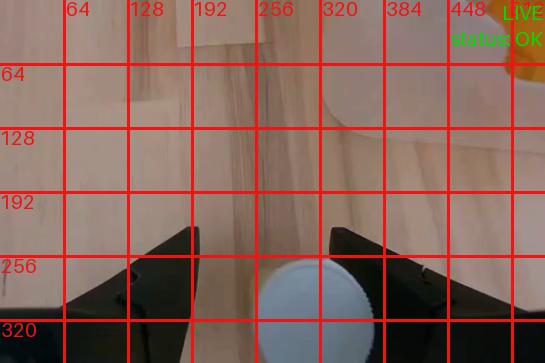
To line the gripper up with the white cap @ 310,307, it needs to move 0.4 centimetres right.
